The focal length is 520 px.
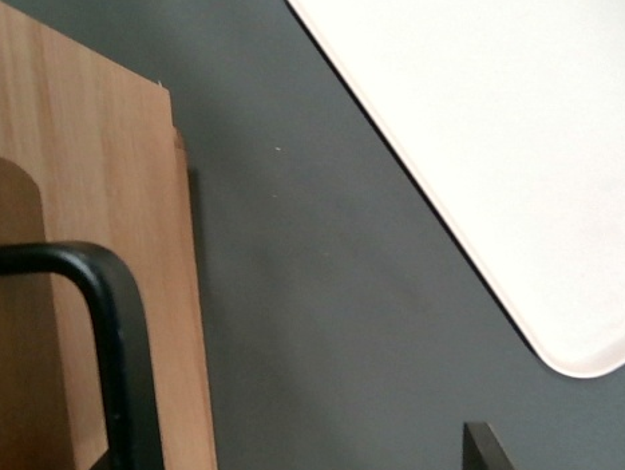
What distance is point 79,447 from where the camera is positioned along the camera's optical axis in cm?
15.1

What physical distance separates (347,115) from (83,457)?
0.947 feet

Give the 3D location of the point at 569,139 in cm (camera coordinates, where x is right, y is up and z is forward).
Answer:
(17.6, 6.5, 34.5)

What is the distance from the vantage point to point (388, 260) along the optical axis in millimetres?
377

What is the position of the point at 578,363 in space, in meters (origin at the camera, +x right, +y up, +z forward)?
(0.188, -0.091, 0.350)

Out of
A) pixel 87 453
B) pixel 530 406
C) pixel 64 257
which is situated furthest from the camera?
pixel 530 406

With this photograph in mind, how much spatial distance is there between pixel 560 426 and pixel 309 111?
293 mm

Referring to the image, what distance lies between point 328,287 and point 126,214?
20.6 cm

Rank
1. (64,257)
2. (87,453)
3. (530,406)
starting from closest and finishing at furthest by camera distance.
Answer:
(64,257)
(87,453)
(530,406)

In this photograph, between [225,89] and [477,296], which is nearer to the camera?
[477,296]

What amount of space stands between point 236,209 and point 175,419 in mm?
204

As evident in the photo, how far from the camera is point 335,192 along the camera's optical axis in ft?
1.258

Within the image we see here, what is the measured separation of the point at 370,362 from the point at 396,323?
0.036 metres

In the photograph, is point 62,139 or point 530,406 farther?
point 530,406

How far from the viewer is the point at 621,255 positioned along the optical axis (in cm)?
34.1

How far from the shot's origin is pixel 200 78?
40.1cm

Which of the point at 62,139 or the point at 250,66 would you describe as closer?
the point at 62,139

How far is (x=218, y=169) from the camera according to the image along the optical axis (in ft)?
1.320

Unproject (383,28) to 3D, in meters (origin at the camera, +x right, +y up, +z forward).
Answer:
(0.051, 0.146, 0.368)

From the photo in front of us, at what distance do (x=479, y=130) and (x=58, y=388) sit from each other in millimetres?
307

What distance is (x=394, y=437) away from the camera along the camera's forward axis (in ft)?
1.258

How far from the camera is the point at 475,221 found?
36.1 cm

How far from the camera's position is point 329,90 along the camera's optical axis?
1.248ft
